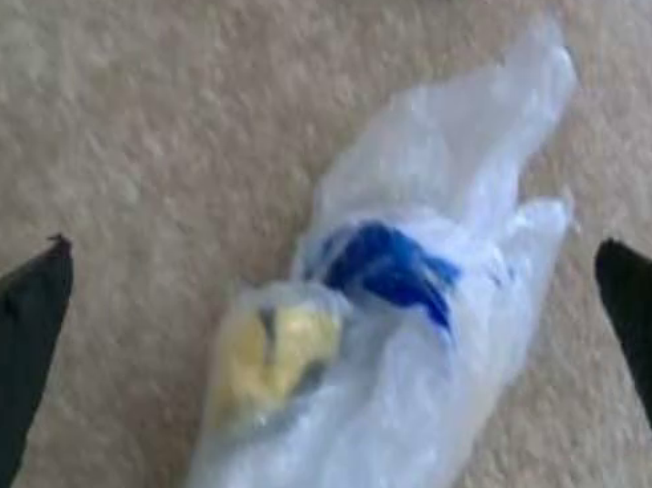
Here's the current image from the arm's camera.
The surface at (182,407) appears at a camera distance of 7.6 inches.
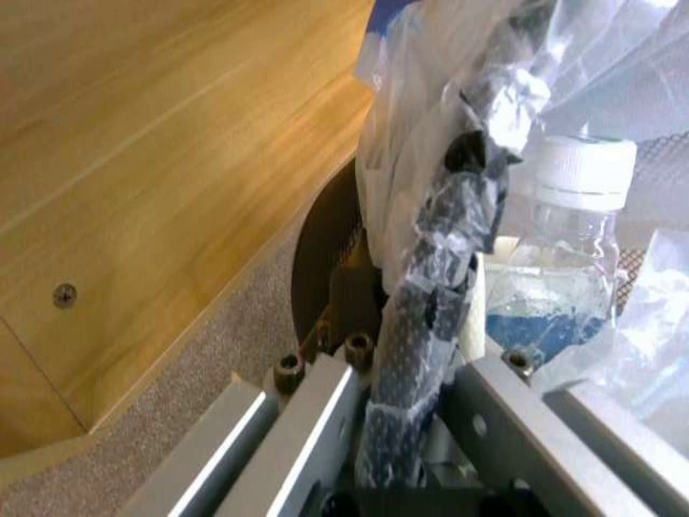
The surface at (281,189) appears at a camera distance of 14.0 inches.
